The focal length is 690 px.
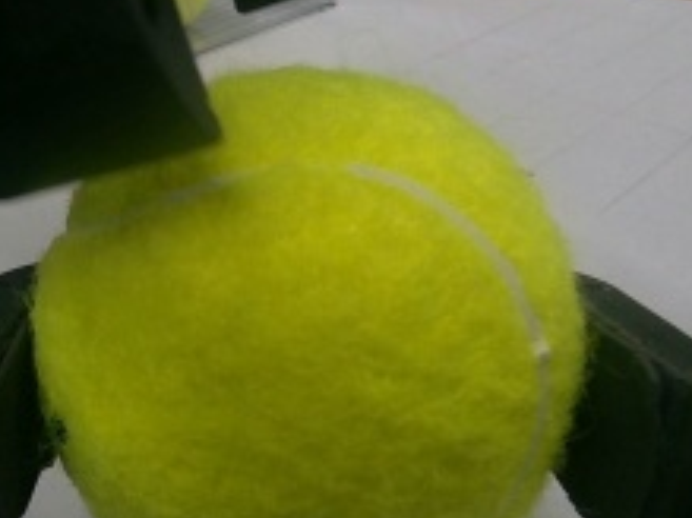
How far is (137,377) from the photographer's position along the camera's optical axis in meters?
0.052

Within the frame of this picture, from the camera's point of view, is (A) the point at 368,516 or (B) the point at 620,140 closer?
(A) the point at 368,516

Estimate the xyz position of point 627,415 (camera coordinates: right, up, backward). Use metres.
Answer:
(0.028, -0.016, -0.074)

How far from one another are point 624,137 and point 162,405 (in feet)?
0.884

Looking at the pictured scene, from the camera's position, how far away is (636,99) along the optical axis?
0.313 metres

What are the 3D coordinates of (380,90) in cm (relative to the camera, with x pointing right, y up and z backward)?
(0.3, 1.5, -6.2)

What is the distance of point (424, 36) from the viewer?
366mm

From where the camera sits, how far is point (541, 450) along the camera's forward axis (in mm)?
63

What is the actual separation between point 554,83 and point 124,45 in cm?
30.8

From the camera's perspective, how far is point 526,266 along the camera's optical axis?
0.196 feet

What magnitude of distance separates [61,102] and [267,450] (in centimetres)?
2.9

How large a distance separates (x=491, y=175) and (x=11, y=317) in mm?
51

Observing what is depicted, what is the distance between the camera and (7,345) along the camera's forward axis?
67 millimetres

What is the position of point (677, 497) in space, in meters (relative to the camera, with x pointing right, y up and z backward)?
(0.030, -0.022, -0.068)

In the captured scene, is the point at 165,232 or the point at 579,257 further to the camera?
the point at 579,257

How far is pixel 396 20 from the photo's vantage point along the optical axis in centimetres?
38.5

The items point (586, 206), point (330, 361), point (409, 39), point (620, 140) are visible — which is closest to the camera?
point (330, 361)

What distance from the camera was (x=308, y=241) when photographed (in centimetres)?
5.1

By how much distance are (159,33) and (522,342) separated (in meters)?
0.037

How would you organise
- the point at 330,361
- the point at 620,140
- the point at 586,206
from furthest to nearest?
the point at 620,140 → the point at 586,206 → the point at 330,361

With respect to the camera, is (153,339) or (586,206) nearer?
(153,339)

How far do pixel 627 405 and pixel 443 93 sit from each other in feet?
0.841

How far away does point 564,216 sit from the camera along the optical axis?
242mm
